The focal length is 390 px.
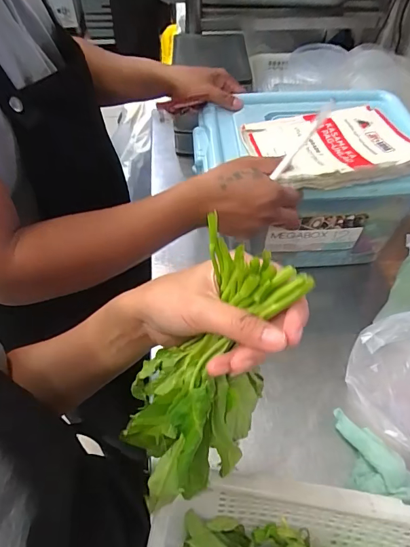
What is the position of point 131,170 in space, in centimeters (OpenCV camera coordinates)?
(-19.8, -27.7, 104.8)

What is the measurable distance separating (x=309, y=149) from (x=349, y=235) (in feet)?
0.537

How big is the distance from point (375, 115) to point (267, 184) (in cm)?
24.1

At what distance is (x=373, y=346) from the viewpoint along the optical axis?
293 millimetres

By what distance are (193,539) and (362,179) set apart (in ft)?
1.426

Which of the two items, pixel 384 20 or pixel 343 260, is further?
pixel 384 20

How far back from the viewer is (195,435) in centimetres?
23.8

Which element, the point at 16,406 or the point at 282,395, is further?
the point at 282,395

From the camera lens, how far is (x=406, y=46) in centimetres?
94.4

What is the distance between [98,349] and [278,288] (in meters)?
0.159

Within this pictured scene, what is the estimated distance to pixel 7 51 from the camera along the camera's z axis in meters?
0.393

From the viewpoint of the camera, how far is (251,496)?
0.363m

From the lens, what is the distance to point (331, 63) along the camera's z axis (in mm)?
842

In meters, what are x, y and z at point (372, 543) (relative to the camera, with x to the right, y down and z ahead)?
(0.169, 0.274, 0.395)

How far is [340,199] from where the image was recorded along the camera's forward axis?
0.505 m

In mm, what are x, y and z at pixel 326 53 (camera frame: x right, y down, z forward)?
(266, -484, 856)

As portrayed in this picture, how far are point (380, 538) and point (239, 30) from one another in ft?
3.147

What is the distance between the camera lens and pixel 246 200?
16.74 inches

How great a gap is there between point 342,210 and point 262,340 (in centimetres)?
37.3

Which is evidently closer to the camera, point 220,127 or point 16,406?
point 16,406

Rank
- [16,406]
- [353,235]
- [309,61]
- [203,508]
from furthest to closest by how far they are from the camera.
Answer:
[309,61] > [353,235] > [203,508] > [16,406]

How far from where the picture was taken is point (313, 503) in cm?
35.5

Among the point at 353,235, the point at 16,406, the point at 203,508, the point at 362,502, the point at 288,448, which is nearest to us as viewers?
the point at 16,406
